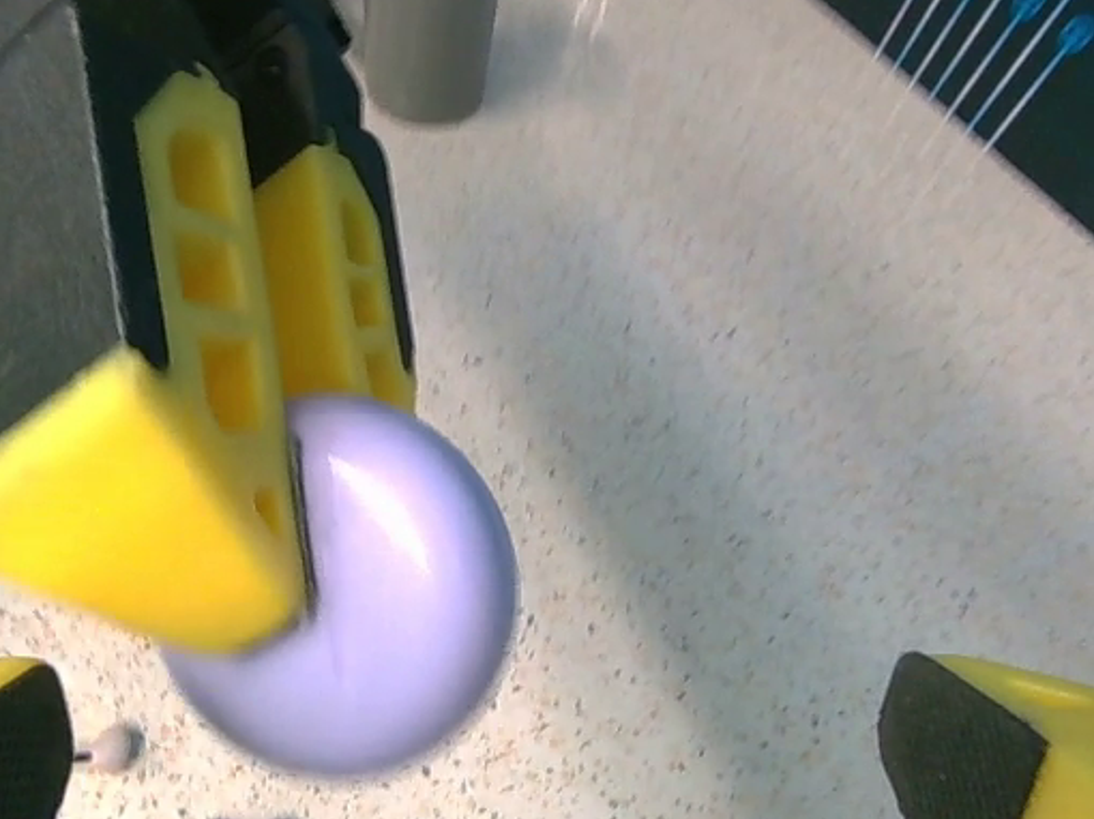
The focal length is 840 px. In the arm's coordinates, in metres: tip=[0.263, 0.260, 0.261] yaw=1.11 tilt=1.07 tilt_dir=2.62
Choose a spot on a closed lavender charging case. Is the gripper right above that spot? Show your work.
Closed lavender charging case: pixel (363, 616)
Going straight down, the gripper lands at: (471, 706)
Offset right in the image ≈ -0.013 m
Offset up in the image ≈ 0.008 m
Image right, in the arm's axes = (cos(yaw), sin(yaw)) = (cos(1.11), sin(1.11)) = (0.445, 0.896)
Image up, in the arm's axes = (-sin(yaw), cos(yaw)) = (-0.896, 0.445)
Move = offset right × image right + offset up × image up = -0.013 × (0.445, 0.896) + 0.008 × (-0.896, 0.445) = (-0.013, -0.008) m
New position = tip + move = (0.263, 0.260) + (-0.013, -0.008) = (0.250, 0.252) m
Distance to move = √((-0.013)² + (-0.008)²) = 0.015 m
Lined up (within 0.02 m)? 0.015 < 0.02, so yes
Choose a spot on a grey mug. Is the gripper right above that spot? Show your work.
Grey mug: pixel (427, 5)
Going straight down, the gripper lands at: (471, 706)
Offset right in the image ≈ -0.003 m
Offset up in the image ≈ 0.405 m
Image right, in the arm's axes = (cos(yaw), sin(yaw)) = (cos(1.11), sin(1.11)) = (0.445, 0.896)
Image up, in the arm's axes = (-sin(yaw), cos(yaw)) = (-0.896, 0.445)
Move = offset right × image right + offset up × image up = -0.003 × (0.445, 0.896) + 0.405 × (-0.896, 0.445) = (-0.364, 0.178) m
New position = tip + move = (0.263, 0.260) + (-0.364, 0.178) = (-0.101, 0.438) m
Distance to move = √((-0.364)² + 0.178²) = 0.405 m
Lined up (within 0.02 m)? 0.405 ≥ 0.02, so no
